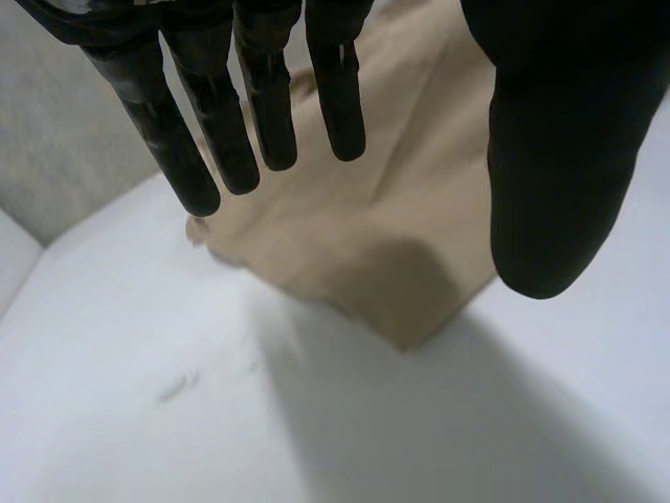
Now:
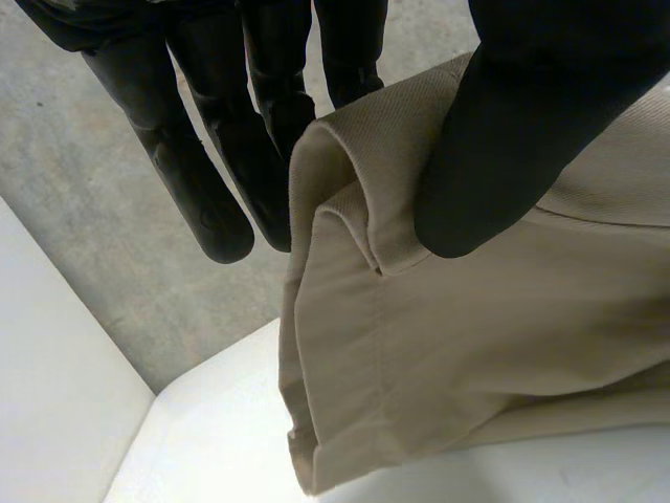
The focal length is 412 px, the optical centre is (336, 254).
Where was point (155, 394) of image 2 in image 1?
[43, 248]
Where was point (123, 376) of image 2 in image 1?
[2, 228]
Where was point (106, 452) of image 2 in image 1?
out of view
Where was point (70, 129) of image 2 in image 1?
out of view
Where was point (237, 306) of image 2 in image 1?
[121, 156]
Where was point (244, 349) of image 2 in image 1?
[132, 196]
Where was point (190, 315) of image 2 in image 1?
[70, 166]
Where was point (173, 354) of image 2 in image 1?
[58, 208]
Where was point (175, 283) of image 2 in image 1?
[46, 130]
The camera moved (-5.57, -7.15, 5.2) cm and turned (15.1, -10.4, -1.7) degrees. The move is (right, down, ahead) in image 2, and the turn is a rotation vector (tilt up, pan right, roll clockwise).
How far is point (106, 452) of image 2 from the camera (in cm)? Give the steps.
In image 1: out of view, so can't triangulate
Estimated depth ≈ 51.6 cm
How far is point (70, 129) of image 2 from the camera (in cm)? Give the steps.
In image 1: out of view, so can't triangulate
Estimated depth ≈ 61.7 cm
